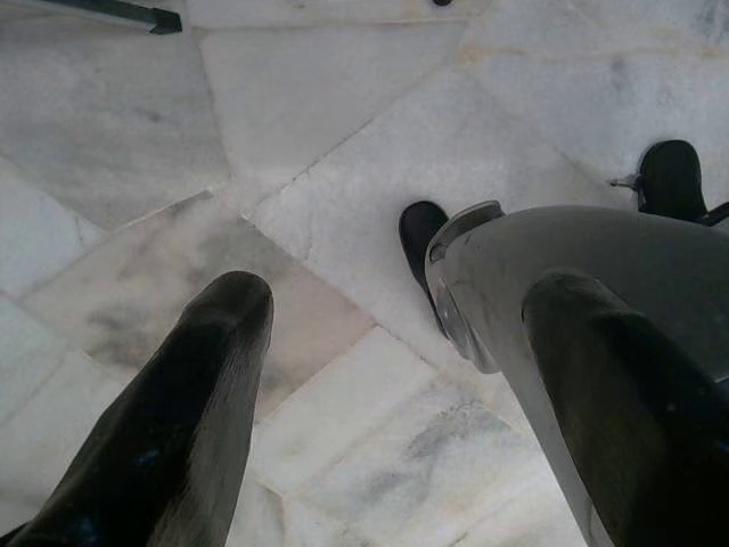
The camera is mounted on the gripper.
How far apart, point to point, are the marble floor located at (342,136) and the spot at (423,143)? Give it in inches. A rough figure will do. Looks like 4 in.
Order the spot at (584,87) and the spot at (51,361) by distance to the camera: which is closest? The spot at (584,87) sits closer.
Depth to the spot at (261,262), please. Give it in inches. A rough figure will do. About 24 in from the camera.
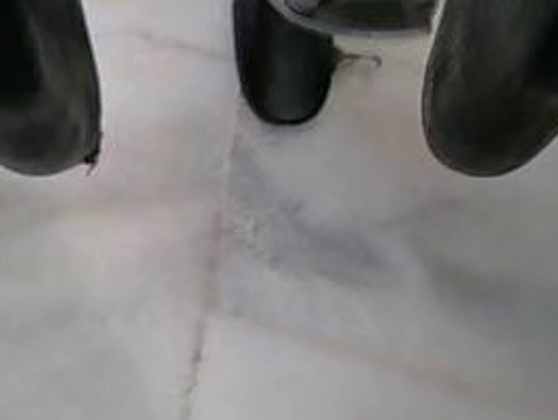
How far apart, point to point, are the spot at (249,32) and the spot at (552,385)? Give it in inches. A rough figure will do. Looks like 14 in.
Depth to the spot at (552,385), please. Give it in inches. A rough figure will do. About 25 in from the camera.
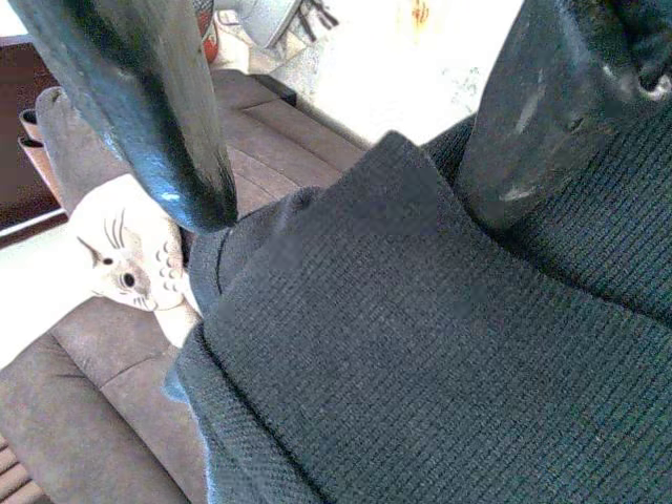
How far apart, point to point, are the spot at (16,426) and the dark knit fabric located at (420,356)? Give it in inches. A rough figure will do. Looks like 48 in.
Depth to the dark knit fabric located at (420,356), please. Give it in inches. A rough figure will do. About 3 in from the camera.
